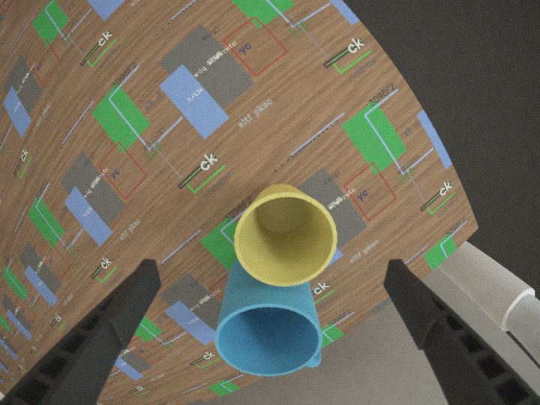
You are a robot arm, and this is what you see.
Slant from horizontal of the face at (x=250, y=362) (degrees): 90 deg
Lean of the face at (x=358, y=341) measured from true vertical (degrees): 0 deg
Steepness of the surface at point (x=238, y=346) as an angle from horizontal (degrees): 90 deg
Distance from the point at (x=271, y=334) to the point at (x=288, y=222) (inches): 5 inches
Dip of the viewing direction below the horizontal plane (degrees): 74 deg
